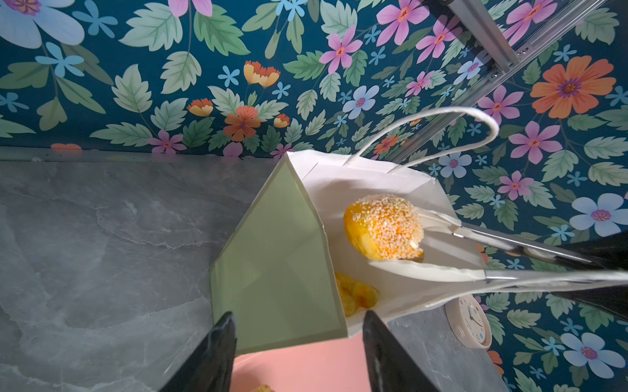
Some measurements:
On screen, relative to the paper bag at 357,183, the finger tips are lower.
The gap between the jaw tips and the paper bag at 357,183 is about 16.3 centimeters.
